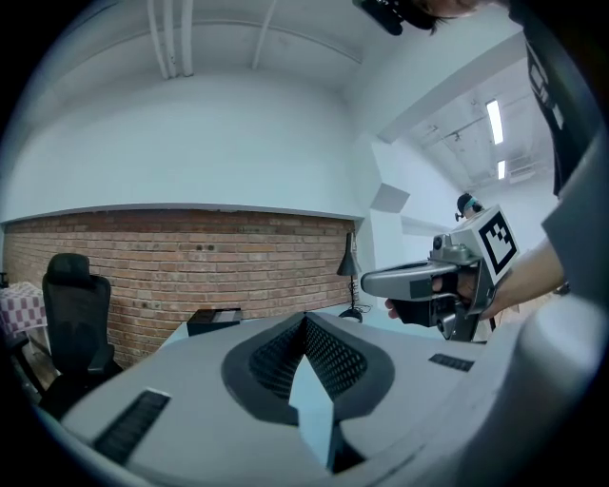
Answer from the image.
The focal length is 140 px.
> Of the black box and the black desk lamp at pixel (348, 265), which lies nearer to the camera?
the black box
